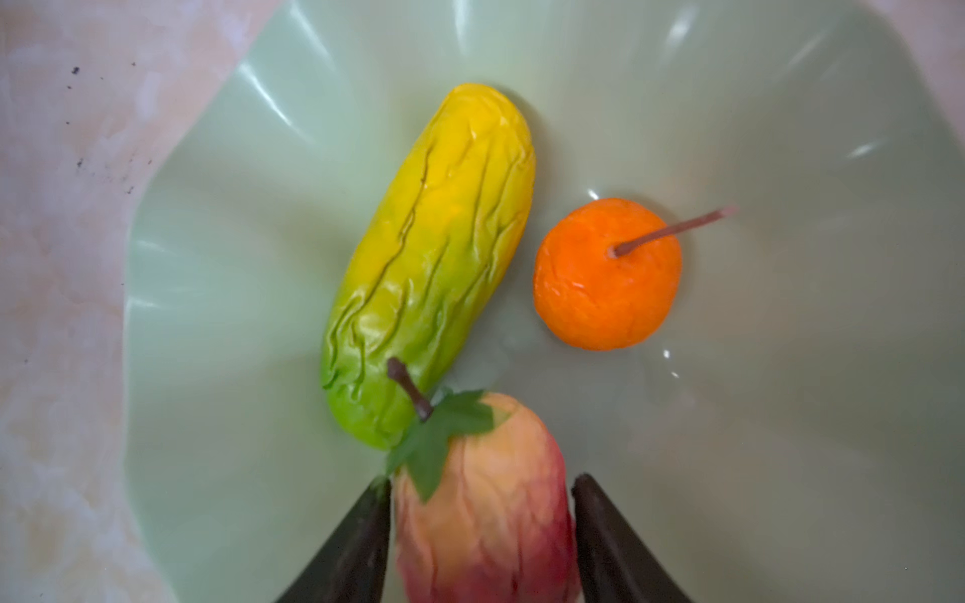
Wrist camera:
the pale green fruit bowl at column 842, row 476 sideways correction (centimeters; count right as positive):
+9.6
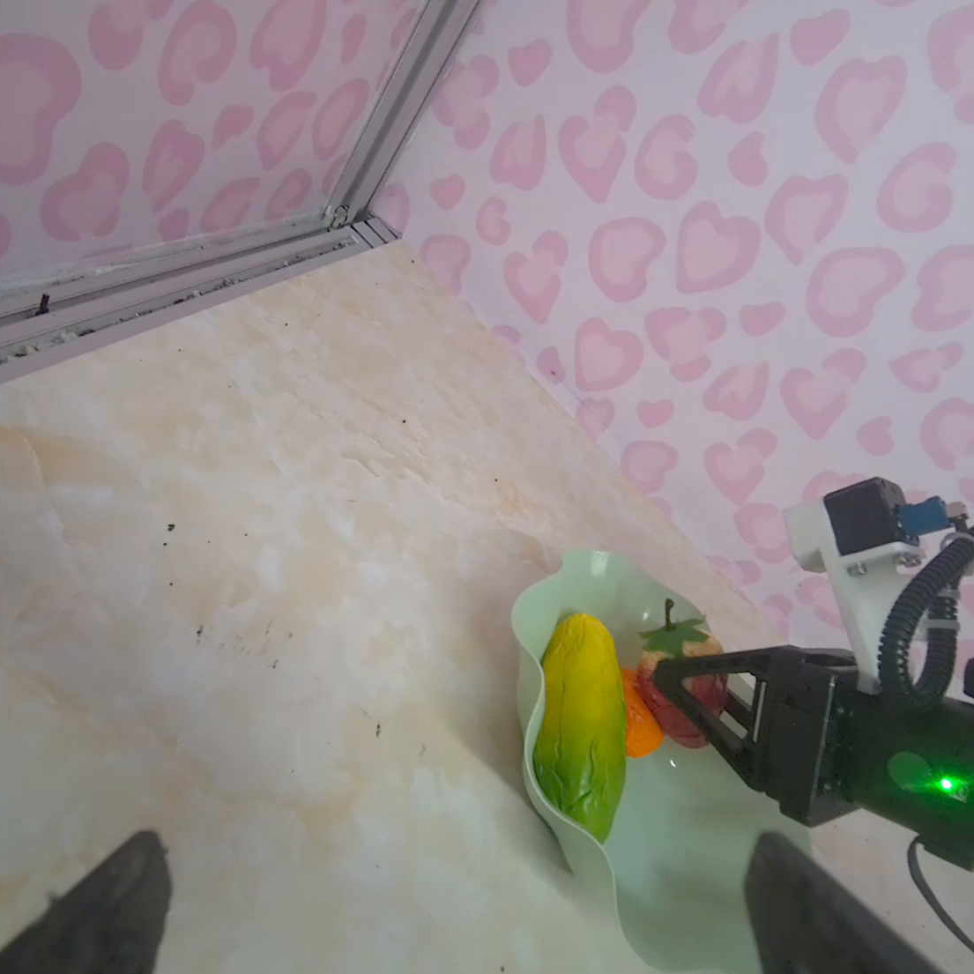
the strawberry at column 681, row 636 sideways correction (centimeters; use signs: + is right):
+15.5
